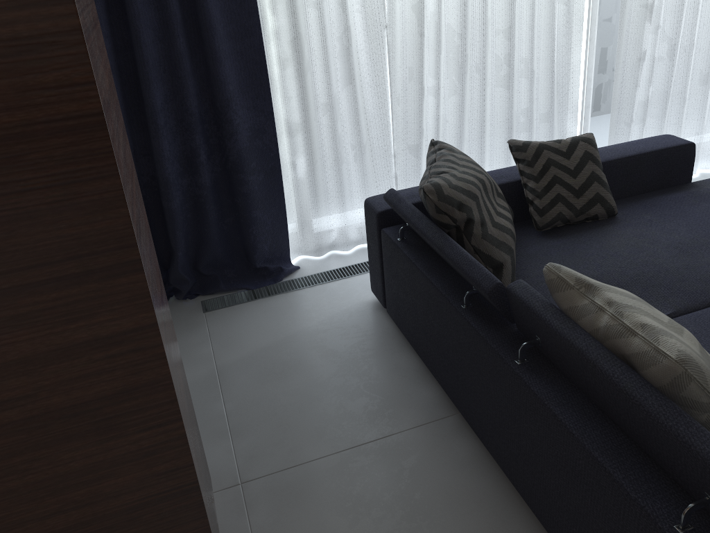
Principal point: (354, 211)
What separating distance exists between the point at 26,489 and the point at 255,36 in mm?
1949

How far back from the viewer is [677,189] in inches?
114

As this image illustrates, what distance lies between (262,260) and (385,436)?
1.26 m

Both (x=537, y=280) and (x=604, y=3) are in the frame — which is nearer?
(x=537, y=280)

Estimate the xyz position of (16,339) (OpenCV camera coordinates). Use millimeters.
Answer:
(-614, 230, 1110)

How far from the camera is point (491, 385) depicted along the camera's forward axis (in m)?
1.77

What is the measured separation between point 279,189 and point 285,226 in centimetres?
21

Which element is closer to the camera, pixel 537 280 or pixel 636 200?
pixel 537 280

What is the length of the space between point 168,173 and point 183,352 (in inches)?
30.4

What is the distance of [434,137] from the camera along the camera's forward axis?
3.17m

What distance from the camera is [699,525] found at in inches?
45.9

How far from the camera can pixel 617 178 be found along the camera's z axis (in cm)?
283

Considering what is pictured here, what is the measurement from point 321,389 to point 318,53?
1502mm

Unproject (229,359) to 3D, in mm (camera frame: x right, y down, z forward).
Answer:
(-508, 600, 2486)

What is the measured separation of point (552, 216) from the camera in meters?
2.52

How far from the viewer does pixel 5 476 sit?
1203 mm

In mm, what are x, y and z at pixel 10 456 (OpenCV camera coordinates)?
(-669, 475, 1190)

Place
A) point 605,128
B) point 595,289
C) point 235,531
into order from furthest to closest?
point 605,128, point 235,531, point 595,289

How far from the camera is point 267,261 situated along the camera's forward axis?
3078mm

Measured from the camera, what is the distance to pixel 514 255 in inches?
86.5

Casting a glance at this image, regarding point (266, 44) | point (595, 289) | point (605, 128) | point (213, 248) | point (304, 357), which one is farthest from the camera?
point (605, 128)

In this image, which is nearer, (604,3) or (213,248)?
(213,248)

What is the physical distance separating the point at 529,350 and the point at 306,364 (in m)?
1.02
